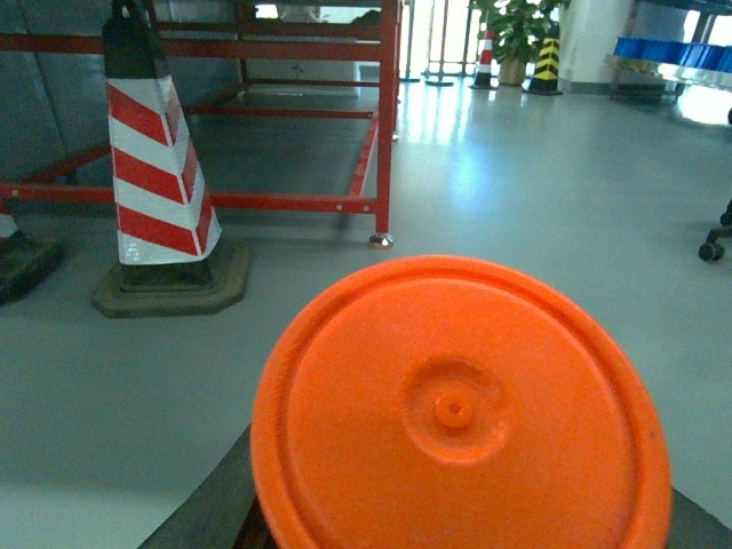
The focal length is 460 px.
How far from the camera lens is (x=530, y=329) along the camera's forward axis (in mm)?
64

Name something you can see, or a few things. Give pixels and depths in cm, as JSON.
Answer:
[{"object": "orange round lid", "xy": [458, 406], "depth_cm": 6.4}]

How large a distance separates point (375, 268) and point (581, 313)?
31mm

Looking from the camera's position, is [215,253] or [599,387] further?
[215,253]

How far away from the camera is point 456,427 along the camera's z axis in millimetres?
64

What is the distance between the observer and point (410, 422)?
0.065 m

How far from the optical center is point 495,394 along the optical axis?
0.064 meters

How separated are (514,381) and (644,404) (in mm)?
18

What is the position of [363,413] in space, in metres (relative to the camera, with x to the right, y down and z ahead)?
(-0.002, 0.018, 0.064)

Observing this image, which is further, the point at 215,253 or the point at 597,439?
the point at 215,253

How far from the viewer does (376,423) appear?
6.4 cm

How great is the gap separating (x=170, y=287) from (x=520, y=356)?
3.923 feet

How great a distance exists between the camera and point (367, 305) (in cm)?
6.5

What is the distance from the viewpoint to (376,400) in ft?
0.211

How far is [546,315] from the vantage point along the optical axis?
65mm

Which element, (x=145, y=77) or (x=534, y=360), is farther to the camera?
(x=145, y=77)

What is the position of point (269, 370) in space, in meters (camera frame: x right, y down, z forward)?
(-0.015, 0.012, 0.065)

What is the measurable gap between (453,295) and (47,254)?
4.905ft
